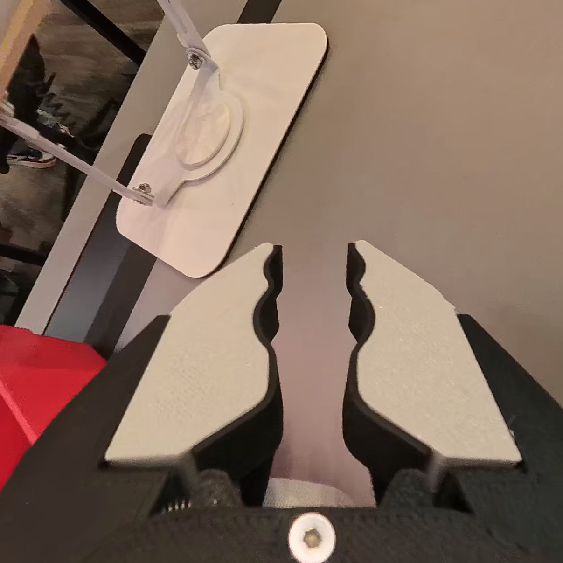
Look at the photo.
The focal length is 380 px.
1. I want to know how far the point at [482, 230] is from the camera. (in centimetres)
Around 19.3 cm.
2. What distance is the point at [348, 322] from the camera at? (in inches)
Around 8.9 in.
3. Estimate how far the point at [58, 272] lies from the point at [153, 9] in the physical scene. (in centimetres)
Around 228.5 cm.
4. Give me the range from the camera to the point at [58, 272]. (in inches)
Around 17.2 in.
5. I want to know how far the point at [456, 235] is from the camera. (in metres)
Around 0.200 m.
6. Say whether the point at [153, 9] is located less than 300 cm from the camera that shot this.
Yep.
